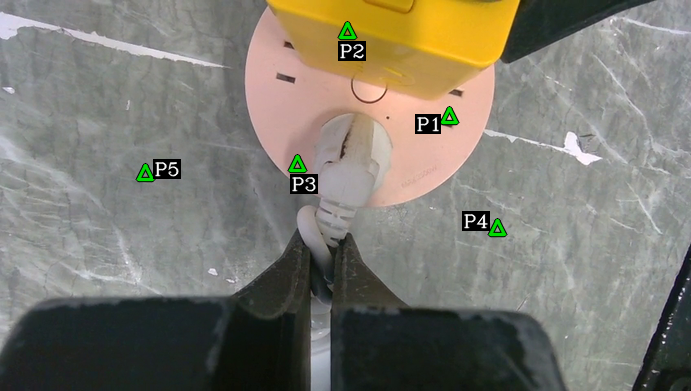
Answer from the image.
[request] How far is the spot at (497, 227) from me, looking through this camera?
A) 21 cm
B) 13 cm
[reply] A) 21 cm
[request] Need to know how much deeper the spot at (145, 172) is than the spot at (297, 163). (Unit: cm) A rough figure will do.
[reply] 2 cm
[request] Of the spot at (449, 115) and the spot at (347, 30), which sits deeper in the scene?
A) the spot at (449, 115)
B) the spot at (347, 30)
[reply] A) the spot at (449, 115)
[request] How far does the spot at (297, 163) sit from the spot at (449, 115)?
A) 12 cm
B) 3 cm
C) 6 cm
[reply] C) 6 cm
